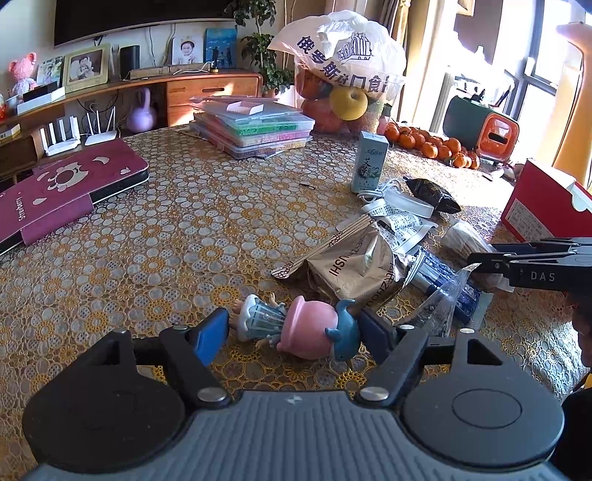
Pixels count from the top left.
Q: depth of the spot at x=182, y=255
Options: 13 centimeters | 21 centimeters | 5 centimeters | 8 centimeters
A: 21 centimeters
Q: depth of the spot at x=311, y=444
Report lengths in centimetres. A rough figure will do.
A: 4 centimeters
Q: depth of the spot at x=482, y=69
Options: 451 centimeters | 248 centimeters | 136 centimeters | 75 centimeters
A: 136 centimeters
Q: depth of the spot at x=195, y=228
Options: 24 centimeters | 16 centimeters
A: 24 centimeters
